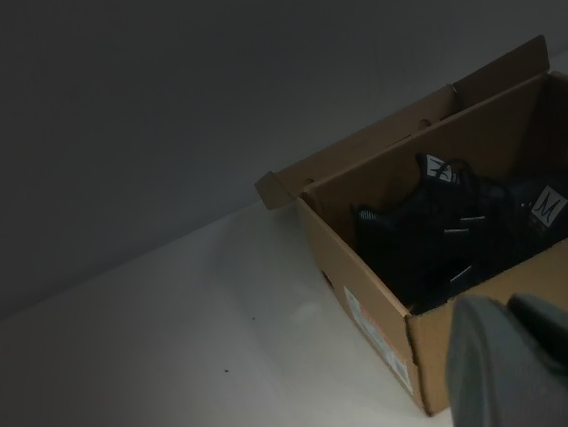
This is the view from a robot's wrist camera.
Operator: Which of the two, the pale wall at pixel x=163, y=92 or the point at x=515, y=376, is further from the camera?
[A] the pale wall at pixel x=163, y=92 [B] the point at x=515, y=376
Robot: A
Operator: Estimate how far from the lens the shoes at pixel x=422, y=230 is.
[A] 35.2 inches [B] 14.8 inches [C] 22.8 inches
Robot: C
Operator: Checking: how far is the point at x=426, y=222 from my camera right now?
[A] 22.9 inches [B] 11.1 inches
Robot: A
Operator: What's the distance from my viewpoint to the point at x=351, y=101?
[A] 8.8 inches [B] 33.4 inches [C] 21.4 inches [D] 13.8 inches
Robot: B
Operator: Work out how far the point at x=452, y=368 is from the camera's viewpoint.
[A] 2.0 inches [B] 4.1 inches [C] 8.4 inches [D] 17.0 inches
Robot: B
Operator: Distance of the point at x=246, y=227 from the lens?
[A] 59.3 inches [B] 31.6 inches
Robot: B
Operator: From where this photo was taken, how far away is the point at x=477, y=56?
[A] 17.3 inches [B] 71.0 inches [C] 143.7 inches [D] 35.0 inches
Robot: D
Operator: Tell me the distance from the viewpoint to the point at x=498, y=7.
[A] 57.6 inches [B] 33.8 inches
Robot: B
